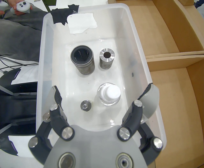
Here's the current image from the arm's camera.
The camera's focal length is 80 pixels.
To pick up the paper scrap located at (80, 21), how wide is it across? Measure in meters.
Answer:
0.048
Is it the small stud located at (86, 105) or the paper scrap located at (80, 21) that's closer to the camera?
Answer:
small stud
Please tell me the depth of the sleeve located at (106, 60) as seen from the camera. Measure in meters.
Answer:
0.188
